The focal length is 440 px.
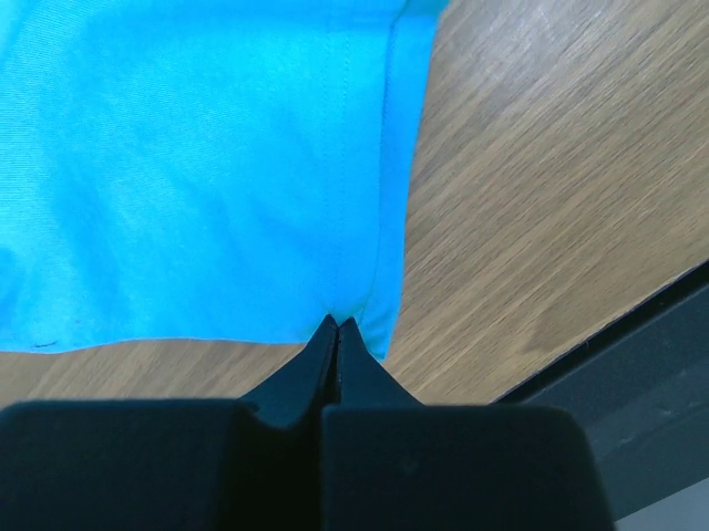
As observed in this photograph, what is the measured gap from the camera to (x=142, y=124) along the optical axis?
0.470ft

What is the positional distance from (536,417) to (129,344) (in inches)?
7.76

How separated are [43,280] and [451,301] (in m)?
0.164

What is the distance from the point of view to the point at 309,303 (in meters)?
0.175

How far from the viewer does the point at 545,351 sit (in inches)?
7.81

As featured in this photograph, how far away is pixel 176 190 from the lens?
0.507 feet

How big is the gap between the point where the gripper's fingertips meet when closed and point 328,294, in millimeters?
25

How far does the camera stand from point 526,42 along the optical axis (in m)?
0.135

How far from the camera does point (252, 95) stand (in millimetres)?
139

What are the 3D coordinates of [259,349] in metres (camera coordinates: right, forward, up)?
(-0.044, 0.194, -0.035)

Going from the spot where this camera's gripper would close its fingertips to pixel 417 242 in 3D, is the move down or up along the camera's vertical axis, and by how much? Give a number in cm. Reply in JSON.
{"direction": "up", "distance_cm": 3.0}

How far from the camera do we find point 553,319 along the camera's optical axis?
189 millimetres

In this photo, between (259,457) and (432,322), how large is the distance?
0.499 feet

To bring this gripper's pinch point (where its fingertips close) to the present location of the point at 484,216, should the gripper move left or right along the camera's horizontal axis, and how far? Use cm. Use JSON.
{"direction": "right", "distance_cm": 5.5}

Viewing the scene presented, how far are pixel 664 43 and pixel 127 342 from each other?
9.10 inches

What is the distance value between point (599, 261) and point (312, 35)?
138 millimetres

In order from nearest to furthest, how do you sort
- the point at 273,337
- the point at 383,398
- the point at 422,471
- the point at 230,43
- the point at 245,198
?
the point at 422,471
the point at 383,398
the point at 230,43
the point at 245,198
the point at 273,337

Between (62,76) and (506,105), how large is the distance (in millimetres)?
143

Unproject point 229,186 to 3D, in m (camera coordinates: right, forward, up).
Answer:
(-0.045, 0.153, 0.030)

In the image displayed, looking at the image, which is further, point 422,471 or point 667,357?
point 667,357

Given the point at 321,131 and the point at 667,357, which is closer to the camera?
the point at 321,131

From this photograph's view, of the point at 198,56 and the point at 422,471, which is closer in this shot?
the point at 422,471

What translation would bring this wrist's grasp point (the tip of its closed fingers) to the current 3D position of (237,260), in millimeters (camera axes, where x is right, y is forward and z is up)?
(-40, 18, 23)

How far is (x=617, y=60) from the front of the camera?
5.43 inches

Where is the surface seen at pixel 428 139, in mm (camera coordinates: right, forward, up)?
(24, 149, 45)

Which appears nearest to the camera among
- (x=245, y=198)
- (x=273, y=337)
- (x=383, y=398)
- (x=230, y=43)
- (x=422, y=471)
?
(x=422, y=471)

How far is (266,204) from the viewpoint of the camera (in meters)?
0.156
